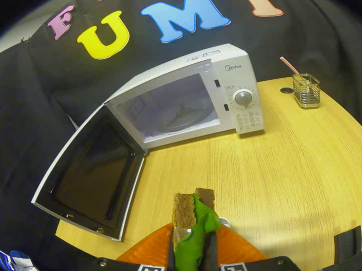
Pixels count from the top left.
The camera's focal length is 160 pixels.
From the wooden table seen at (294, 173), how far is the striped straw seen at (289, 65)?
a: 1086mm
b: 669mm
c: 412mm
c
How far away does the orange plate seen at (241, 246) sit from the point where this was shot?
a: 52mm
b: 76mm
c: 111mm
b
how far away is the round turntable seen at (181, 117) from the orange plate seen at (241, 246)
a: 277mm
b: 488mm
b
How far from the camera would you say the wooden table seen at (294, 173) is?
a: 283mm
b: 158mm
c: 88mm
a
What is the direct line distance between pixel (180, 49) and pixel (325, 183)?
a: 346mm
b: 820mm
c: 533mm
b
